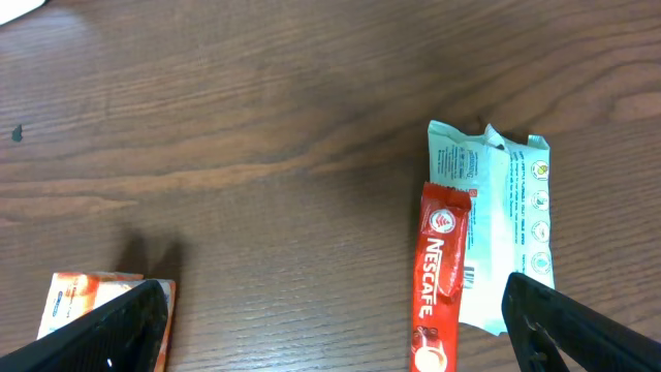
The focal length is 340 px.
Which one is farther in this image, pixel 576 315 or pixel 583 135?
pixel 583 135

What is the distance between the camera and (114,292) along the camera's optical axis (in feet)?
0.64

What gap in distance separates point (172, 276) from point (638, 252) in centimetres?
31.8

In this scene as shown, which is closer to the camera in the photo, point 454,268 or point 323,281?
point 454,268

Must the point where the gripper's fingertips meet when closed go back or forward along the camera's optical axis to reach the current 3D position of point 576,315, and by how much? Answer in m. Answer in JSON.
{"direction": "back", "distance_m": 0.029}

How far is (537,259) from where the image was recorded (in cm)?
19.9

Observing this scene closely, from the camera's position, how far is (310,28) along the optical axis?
0.28 metres

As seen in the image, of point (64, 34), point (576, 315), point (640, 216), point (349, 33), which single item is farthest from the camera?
point (64, 34)

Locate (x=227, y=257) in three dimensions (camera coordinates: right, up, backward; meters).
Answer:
(-0.073, -0.054, -0.245)

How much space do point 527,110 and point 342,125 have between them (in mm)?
137

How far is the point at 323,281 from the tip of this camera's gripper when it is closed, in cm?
14.2

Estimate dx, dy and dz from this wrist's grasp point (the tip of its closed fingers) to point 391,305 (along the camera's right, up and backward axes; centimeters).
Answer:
(4.3, -4.6, -13.0)

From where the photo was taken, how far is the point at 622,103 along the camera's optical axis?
0.24 metres

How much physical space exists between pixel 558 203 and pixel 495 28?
5.69 inches

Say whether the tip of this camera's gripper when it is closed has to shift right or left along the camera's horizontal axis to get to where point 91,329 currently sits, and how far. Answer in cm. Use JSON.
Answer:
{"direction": "left", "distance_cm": 4.8}

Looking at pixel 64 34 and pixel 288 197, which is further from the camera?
pixel 64 34

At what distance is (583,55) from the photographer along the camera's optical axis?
25.2 centimetres

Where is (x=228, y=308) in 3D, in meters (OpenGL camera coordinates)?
(-0.070, -0.088, -0.236)

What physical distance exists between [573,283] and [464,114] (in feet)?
0.44

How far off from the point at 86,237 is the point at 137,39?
17.9 cm

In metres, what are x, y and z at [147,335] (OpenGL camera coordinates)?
(-0.047, -0.039, -0.087)

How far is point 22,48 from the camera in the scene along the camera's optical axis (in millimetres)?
317

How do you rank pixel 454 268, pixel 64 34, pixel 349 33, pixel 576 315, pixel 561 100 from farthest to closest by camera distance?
pixel 64 34 → pixel 349 33 → pixel 561 100 → pixel 454 268 → pixel 576 315

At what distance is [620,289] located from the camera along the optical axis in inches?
8.29

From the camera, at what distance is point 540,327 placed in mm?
75

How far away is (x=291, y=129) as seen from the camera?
264 millimetres

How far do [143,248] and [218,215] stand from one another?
64 mm
